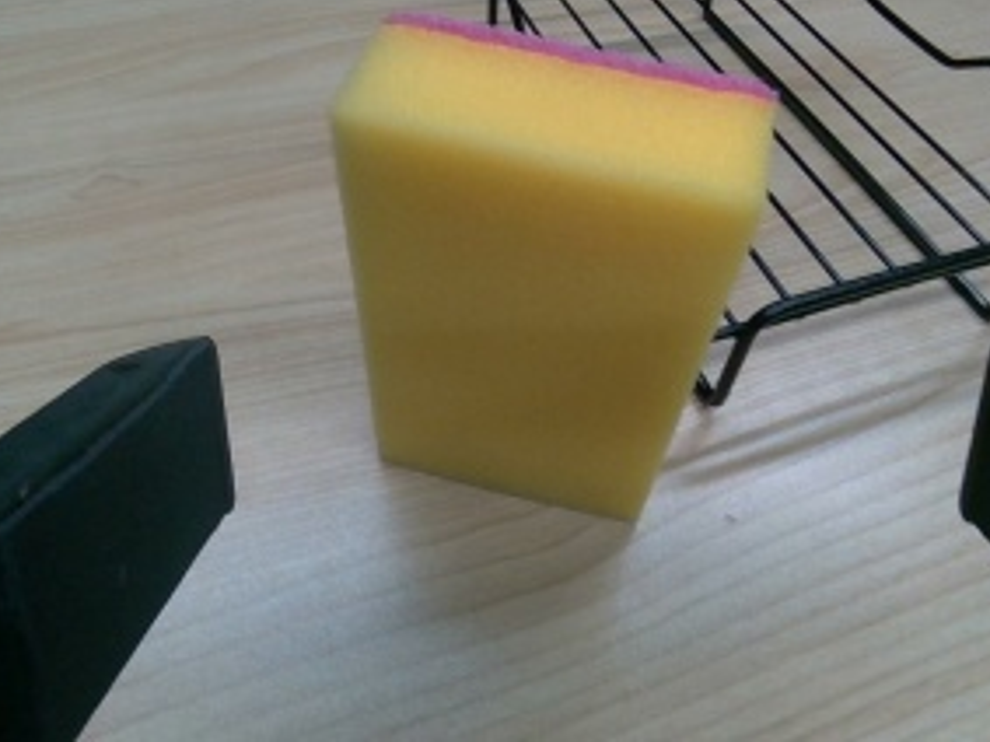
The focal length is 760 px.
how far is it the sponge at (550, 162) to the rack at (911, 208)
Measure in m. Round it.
0.22m
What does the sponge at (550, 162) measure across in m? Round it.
0.07m
